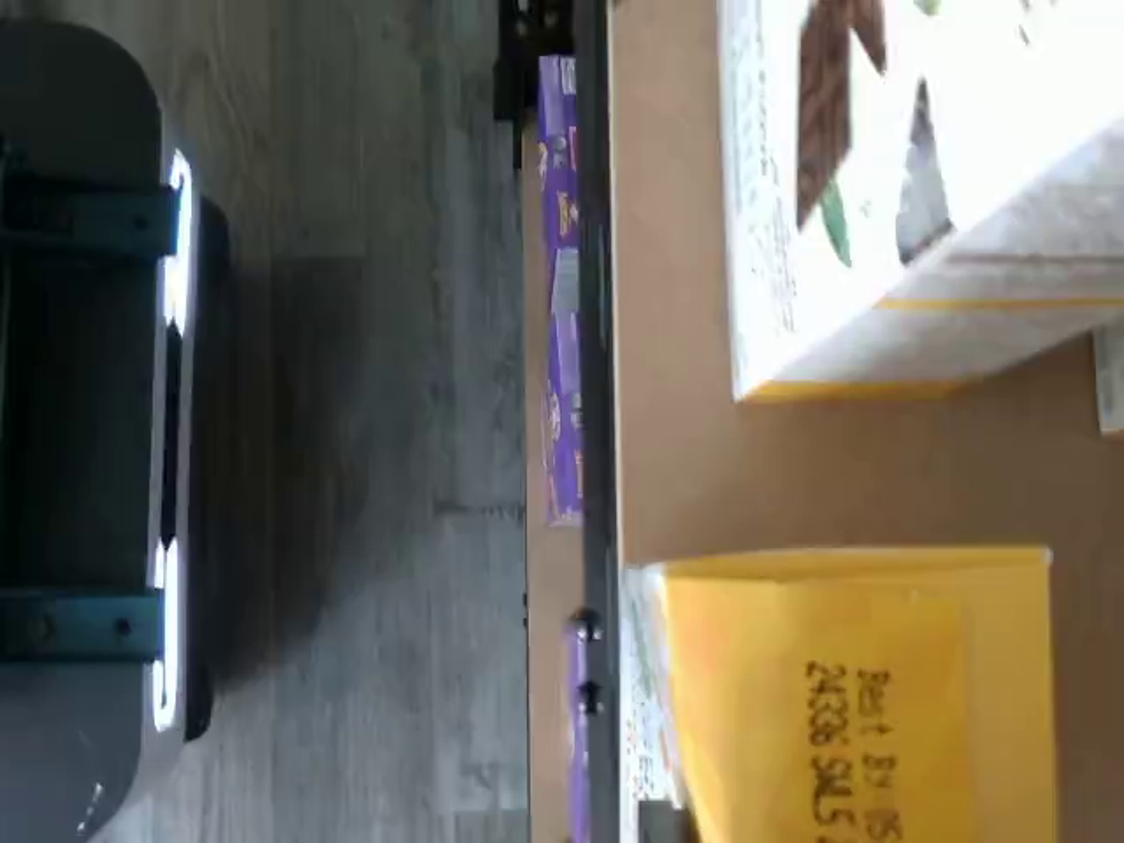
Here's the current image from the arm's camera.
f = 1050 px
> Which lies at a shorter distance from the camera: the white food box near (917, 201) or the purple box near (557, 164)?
The white food box.
